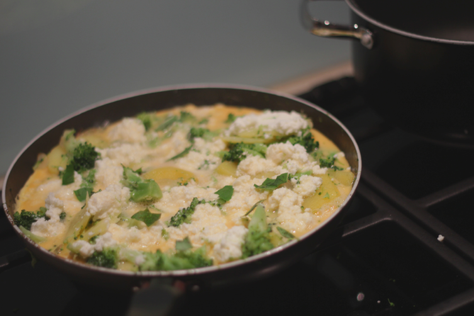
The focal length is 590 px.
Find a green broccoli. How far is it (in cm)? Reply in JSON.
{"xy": [170, 258], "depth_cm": 37.3}
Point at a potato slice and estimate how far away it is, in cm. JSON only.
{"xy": [169, 175], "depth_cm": 45.9}
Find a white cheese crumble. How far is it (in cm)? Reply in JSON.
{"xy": [269, 123], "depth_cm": 48.4}
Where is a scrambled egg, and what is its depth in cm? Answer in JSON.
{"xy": [183, 187], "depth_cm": 43.7}
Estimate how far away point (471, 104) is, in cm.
45.8
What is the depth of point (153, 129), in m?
0.53
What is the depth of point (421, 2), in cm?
57.6
